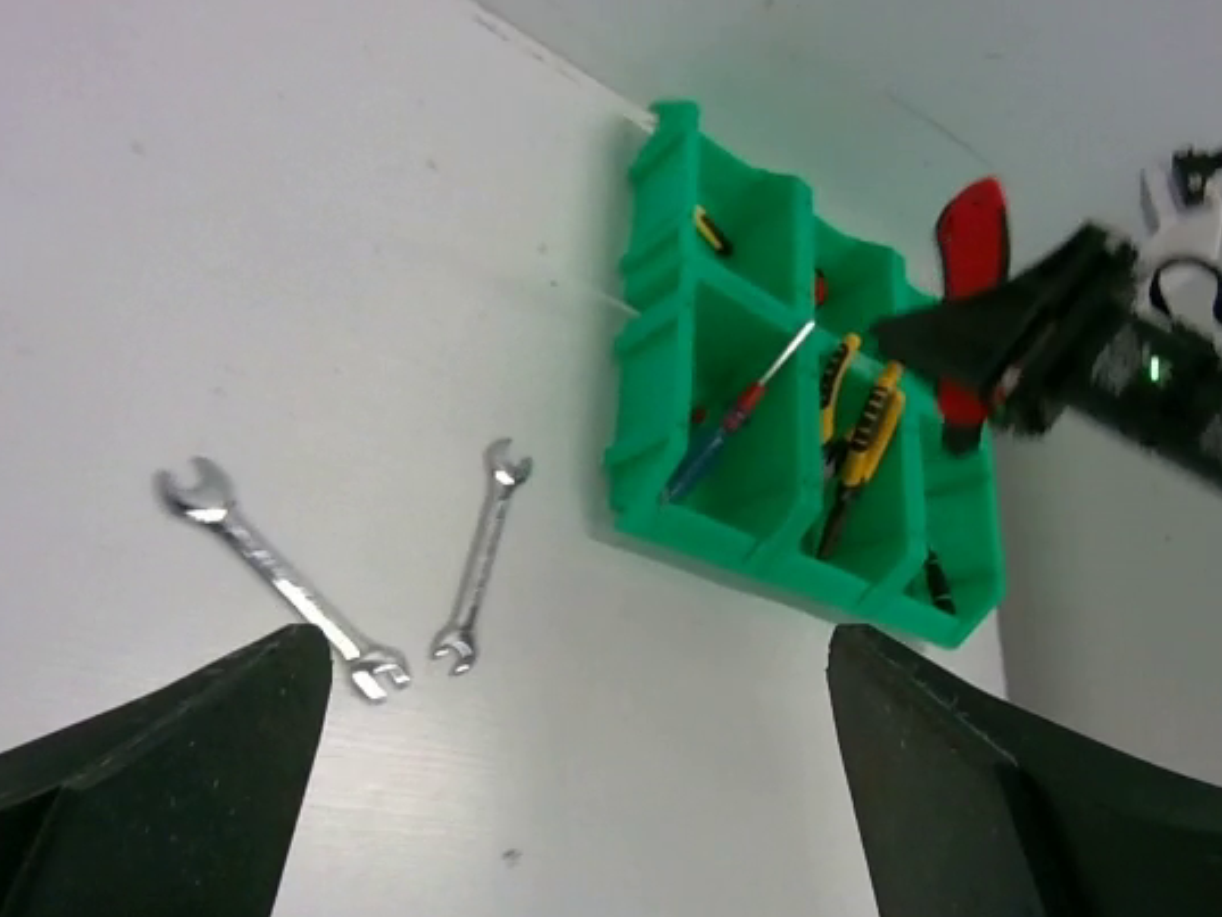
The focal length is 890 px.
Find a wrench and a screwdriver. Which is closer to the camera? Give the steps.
Wrench: pixel (374, 667), depth: about 45.4 cm
Screwdriver: pixel (704, 453), depth: about 60.4 cm
Comparison: 45.4 < 60.4
Answer: wrench
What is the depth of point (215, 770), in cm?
10.7
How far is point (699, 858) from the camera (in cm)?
55.4
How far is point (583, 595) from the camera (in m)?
0.551
